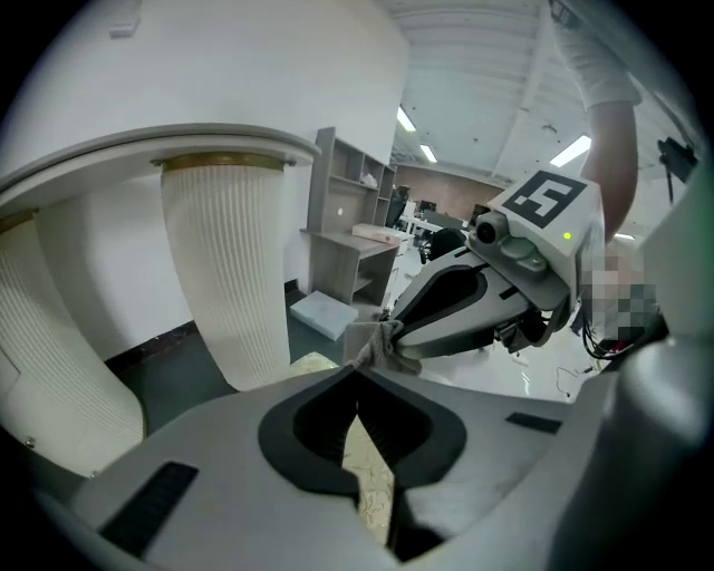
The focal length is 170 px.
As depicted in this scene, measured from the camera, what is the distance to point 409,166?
16.883 ft

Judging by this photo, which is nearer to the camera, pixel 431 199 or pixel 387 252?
pixel 387 252

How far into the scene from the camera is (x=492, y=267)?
114 millimetres

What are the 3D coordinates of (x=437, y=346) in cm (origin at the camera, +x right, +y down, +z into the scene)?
(5.8, 4.4, 10.9)

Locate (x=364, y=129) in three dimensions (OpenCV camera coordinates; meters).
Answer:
(0.063, -1.208, 1.036)

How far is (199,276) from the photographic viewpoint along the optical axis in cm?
27.2

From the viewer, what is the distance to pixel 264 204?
1.001ft

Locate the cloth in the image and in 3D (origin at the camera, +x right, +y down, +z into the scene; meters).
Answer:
(379, 341), at (0.018, 0.042, 0.121)

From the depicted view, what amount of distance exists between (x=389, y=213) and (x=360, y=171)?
1183 millimetres

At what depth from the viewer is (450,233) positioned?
2.732 ft

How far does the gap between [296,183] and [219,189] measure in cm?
75.9

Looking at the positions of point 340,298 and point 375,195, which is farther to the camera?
point 375,195

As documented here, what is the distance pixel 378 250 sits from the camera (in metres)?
1.071

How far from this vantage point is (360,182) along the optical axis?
3.836ft

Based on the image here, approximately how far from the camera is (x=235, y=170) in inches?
8.48

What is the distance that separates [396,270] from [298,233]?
100.2 cm

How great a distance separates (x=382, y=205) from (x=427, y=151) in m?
3.730

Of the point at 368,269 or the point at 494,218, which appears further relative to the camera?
the point at 368,269
